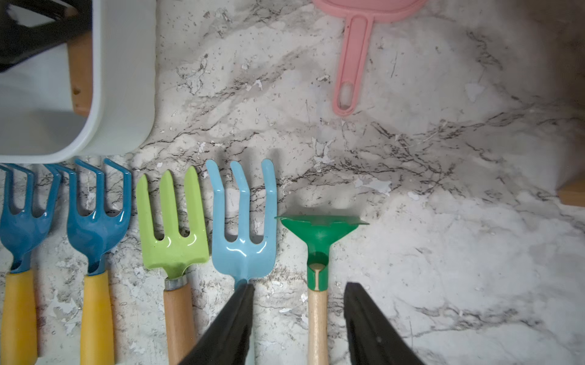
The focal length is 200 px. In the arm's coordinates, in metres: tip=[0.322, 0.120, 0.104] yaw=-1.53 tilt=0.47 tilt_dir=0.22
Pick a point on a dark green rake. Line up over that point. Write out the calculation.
Dark green rake: pixel (319, 233)
Spot straight below the gripper: (304, 241)
Error right in the image ≈ 0.013 m
Error up in the image ≈ 0.008 m
Image right, in the arm's axes = (cos(yaw), sin(yaw)) = (cos(-1.53), sin(-1.53)) = (0.041, -0.999)
Image up, in the arm's axes = (-sin(yaw), cos(yaw)) = (0.999, 0.041)
Move = error right × image right + error up × image up = 0.013 × (0.041, -0.999) + 0.008 × (0.999, 0.041) = (0.009, -0.013) m
New position = tip + move = (0.322, 0.120) + (0.009, -0.013) = (0.331, 0.107) m
Distance to move = √(0.009² + (-0.013)²) = 0.016 m
Lined up before the move (within 0.02 m)? 0.016 < 0.02, so yes
